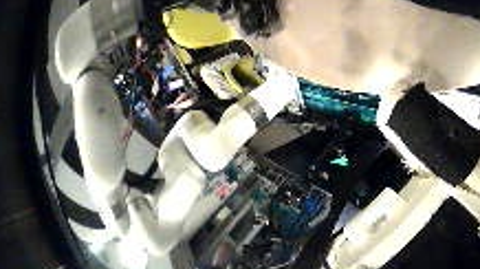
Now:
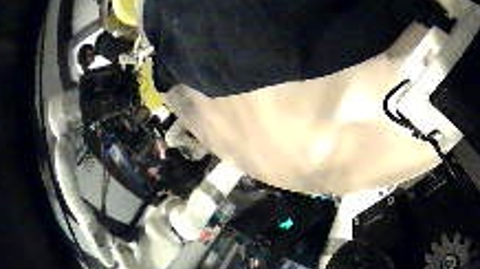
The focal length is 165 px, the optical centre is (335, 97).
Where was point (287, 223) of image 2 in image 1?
[341, 160]
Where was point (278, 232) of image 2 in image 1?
[335, 166]
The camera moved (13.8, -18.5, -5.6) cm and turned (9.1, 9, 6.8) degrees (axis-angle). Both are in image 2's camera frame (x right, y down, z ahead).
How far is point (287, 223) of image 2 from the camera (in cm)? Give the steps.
Match in image 1: (341, 160)
Lens distortion: too large to triangulate
Depth ≈ 44.8 cm
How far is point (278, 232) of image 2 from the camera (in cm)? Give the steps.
Match in image 1: (335, 166)
Lens distortion: too large to triangulate
Depth ≈ 39.3 cm
